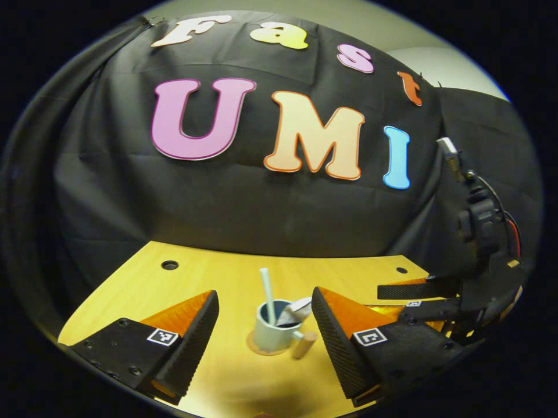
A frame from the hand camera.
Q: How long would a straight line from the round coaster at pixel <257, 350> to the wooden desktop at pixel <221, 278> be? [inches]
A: Measured in 3D, the distance from the round coaster at pixel <257, 350> to the wooden desktop at pixel <221, 278> is 10.4 in.
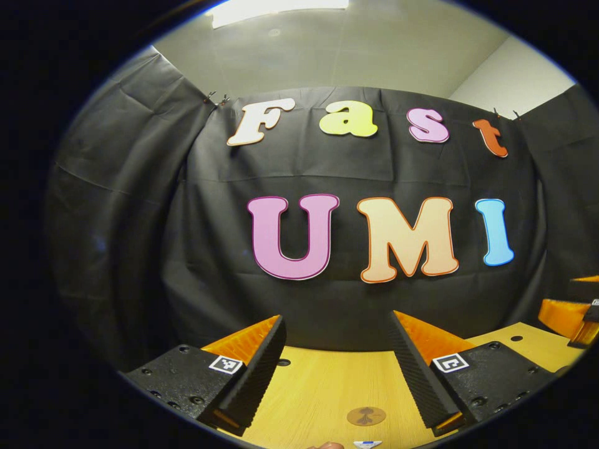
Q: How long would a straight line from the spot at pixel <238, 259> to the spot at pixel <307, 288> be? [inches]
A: Measured in 3D, the distance from the spot at pixel <238, 259> to the spot at pixel <307, 288> is 10.8 in.
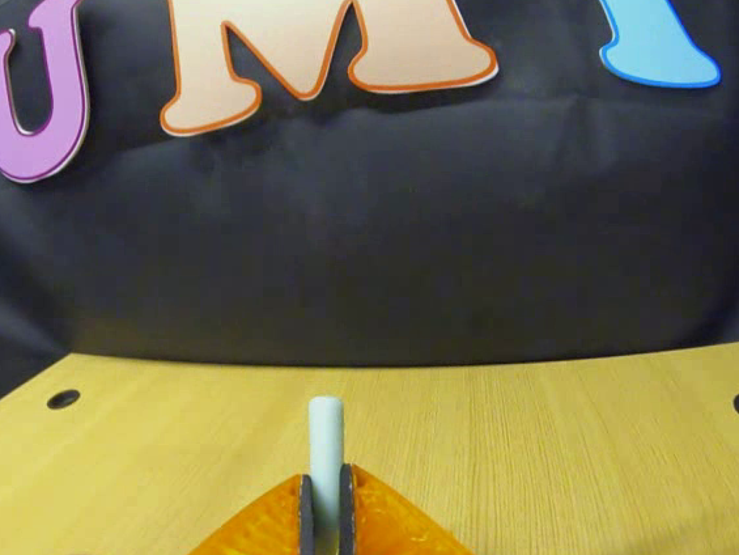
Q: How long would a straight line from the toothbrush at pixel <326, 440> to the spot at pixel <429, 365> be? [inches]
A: Measured in 3D, the distance from the toothbrush at pixel <326, 440> to the spot at pixel <429, 365> is 15.0 in.
